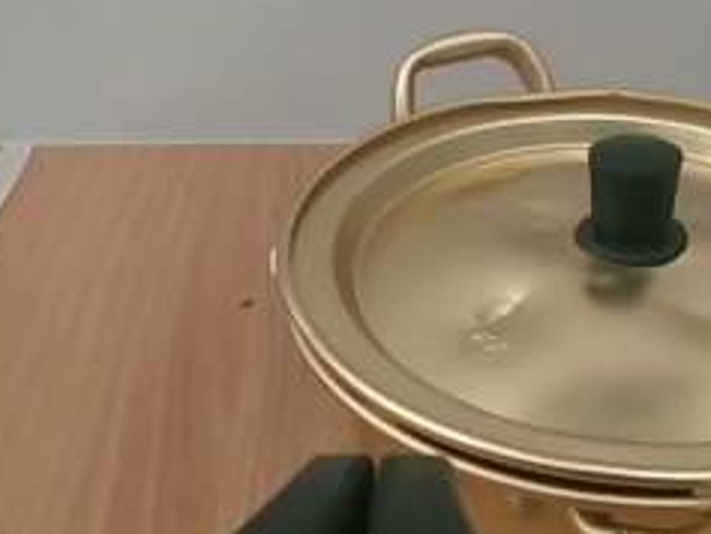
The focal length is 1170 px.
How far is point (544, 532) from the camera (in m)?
0.239
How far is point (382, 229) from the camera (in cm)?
30.5
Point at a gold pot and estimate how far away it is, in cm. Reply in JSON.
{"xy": [616, 370], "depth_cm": 25.2}
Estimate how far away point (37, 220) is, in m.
0.433
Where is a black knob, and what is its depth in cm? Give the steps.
Position in the image: (628, 196)
Opposite edges: (631, 136), (631, 268)
Size in the image = 268 − 136 = 132 px
Real size ≈ 3.2 cm
Depth = focal length × real size / size in the image = 1170 × 3.2 / 132 = 28.4 cm
